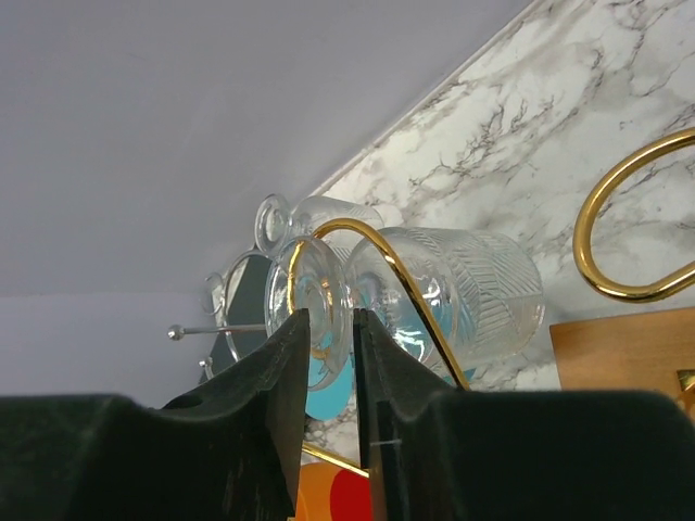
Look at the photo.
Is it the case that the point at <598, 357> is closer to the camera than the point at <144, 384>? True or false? true
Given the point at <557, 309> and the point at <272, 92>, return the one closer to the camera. point at <557, 309>
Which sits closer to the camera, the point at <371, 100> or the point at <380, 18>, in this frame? point at <380, 18>
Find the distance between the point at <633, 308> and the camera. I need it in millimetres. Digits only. 370
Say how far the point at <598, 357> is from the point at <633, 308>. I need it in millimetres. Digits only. 52
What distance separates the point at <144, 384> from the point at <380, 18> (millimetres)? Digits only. 845
